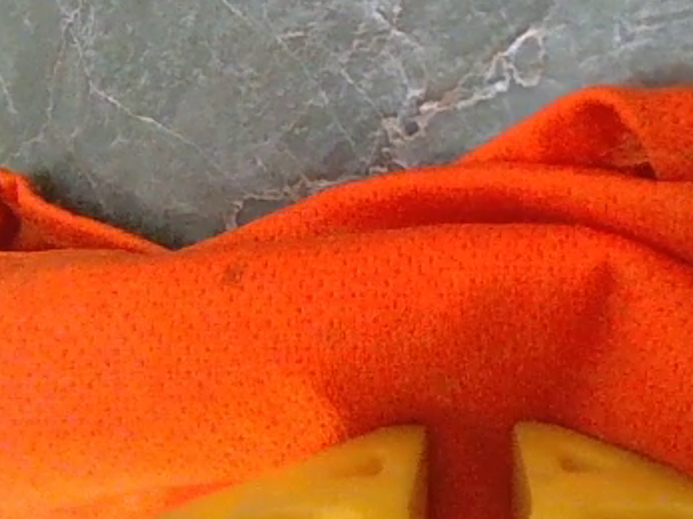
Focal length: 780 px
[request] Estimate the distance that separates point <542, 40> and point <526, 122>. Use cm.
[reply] 1.0 cm
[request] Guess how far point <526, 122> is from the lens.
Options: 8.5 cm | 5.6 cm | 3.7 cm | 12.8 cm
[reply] 8.5 cm
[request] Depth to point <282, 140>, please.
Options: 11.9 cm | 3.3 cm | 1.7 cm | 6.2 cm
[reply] 11.9 cm
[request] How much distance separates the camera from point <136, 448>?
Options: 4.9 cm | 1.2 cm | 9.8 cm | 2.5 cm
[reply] 9.8 cm
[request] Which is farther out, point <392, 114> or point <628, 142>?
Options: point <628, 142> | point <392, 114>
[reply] point <392, 114>
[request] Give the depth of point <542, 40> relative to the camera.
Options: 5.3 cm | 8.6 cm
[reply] 8.6 cm
